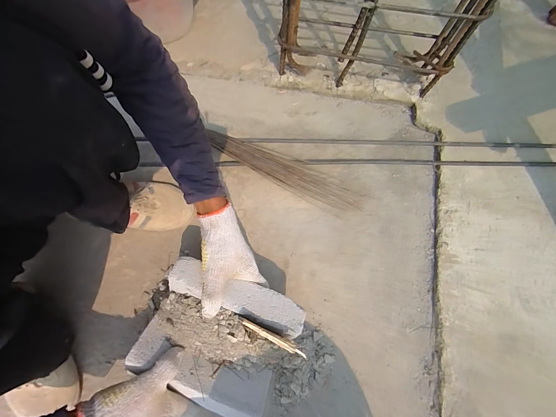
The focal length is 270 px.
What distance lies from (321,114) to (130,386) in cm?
58.2

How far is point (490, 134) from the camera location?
0.567 metres

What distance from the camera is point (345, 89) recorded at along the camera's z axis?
606mm

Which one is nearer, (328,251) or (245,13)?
(328,251)

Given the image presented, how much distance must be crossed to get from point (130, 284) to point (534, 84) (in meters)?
0.957

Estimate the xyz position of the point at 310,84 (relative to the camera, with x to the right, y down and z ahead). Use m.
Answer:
(0.075, -0.285, 0.615)

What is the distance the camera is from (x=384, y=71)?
61.8cm

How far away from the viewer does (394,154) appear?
0.568 meters

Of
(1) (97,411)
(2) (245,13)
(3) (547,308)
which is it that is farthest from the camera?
(2) (245,13)

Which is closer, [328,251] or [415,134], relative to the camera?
[328,251]

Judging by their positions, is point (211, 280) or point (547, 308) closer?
point (211, 280)

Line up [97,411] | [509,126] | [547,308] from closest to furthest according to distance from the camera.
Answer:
1. [97,411]
2. [547,308]
3. [509,126]

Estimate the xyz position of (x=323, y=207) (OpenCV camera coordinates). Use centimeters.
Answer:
(9.2, -0.2, 54.1)

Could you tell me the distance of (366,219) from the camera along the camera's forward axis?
53.0 cm

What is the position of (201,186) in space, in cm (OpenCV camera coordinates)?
(-9.7, -2.8, 34.2)

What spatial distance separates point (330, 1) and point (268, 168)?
49.7cm

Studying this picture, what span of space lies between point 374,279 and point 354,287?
1.69 inches

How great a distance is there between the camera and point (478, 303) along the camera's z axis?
469 millimetres

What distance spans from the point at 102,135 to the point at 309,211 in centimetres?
37.9

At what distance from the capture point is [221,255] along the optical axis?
0.358 m

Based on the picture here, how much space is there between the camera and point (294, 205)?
0.542 metres

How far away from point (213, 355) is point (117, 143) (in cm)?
29.9

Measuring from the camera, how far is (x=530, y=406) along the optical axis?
42.7cm
